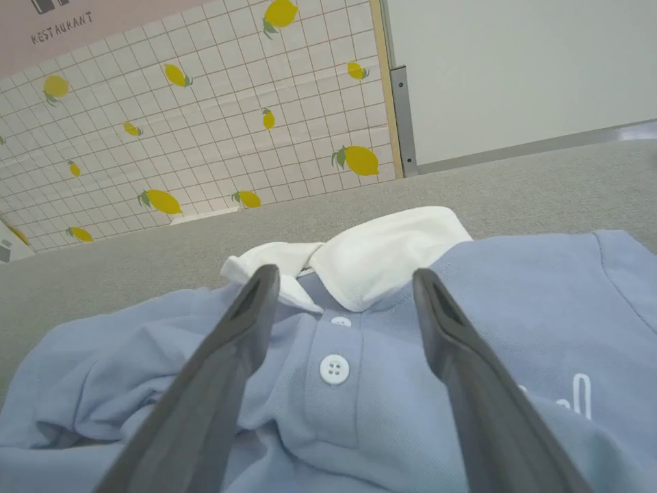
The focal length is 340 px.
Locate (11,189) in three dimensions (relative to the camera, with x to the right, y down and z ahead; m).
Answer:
(-0.977, -0.176, 1.016)

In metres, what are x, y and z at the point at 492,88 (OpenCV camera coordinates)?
(0.457, -0.439, 0.918)

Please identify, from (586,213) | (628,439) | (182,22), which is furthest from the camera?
(182,22)

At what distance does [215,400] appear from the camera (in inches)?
2.70

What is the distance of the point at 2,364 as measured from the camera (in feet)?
0.893

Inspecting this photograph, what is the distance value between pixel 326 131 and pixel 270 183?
0.708 feet

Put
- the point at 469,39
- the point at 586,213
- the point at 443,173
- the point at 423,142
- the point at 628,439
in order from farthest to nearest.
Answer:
the point at 423,142, the point at 469,39, the point at 443,173, the point at 586,213, the point at 628,439

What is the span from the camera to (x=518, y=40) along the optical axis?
2.775ft

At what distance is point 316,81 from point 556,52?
25.32 inches

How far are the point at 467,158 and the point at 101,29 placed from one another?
1.010 meters

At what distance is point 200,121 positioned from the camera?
85.5cm

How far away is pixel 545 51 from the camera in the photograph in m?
0.854

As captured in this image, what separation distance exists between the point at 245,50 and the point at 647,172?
76.3 centimetres

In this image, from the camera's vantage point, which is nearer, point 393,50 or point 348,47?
point 348,47

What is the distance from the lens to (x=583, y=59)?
0.857 metres

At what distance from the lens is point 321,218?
0.346m

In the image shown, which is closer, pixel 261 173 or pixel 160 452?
pixel 160 452

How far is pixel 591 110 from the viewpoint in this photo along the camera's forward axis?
92.9 centimetres

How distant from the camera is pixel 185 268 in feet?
1.069

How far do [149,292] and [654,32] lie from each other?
1266 millimetres

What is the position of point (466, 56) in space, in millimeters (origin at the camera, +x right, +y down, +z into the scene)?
(368, -505, 877)

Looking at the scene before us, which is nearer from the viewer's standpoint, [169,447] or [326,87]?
[169,447]

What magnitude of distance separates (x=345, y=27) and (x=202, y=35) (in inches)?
12.56
